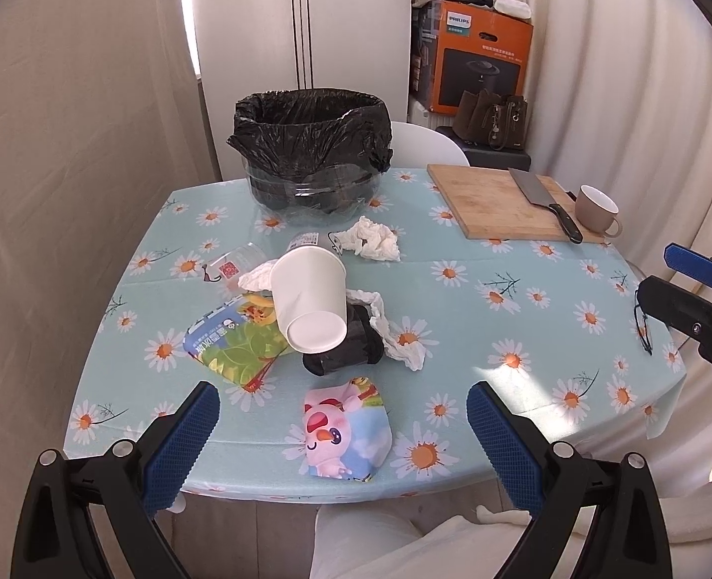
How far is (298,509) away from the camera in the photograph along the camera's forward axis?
77.7 centimetres

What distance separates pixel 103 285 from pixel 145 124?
552mm

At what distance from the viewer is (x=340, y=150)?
0.377 metres

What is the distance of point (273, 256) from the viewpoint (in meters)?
0.449

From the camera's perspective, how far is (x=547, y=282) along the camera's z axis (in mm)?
423

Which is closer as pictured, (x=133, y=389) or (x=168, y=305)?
(x=133, y=389)

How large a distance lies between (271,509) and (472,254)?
930mm

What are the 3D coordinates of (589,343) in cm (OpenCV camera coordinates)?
(33.9, 7.5, 34.5)

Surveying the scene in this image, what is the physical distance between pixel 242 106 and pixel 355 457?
0.520 metres

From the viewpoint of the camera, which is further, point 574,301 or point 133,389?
point 574,301

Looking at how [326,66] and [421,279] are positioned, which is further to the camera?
[326,66]

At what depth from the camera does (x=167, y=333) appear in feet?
1.149

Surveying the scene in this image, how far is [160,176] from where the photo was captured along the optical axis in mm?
859

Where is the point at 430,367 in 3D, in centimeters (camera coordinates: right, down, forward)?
(8.4, 8.7, 33.0)

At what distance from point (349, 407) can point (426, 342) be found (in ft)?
0.453

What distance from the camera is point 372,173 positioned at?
17.61 inches

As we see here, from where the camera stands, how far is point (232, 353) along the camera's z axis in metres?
0.265
